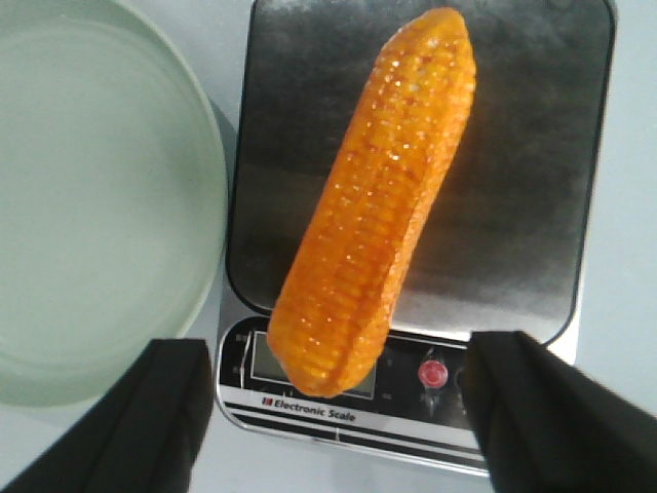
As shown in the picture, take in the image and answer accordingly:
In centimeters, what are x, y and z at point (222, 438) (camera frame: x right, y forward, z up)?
(-5.2, 25.6, -10.2)

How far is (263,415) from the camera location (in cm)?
22.5

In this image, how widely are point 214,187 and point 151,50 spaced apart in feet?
0.231

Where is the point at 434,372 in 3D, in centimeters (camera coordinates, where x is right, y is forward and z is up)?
(4.6, 21.2, -5.8)

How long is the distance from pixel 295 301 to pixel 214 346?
0.101 m

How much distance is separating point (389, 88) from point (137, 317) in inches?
6.57

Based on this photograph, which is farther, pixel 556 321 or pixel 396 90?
pixel 556 321

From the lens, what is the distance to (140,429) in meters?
0.078

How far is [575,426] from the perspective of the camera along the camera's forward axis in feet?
0.295

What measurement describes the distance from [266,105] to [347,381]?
0.367ft

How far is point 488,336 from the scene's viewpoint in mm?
119

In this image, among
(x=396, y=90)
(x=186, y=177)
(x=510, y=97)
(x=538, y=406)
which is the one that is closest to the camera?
(x=538, y=406)

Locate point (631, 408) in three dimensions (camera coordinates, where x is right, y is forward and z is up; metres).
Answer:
(0.053, 0.088, -0.030)

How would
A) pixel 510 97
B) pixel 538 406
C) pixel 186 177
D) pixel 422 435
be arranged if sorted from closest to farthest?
pixel 538 406
pixel 510 97
pixel 422 435
pixel 186 177

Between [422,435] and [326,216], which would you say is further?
[422,435]

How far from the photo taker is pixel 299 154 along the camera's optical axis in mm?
203

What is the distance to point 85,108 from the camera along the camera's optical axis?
251 mm

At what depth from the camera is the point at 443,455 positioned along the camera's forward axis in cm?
21.3

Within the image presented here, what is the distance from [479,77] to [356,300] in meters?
0.099

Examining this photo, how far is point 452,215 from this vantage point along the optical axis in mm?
196

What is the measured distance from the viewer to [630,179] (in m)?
0.223

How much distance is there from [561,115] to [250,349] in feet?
0.515

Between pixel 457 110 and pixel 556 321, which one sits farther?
pixel 556 321
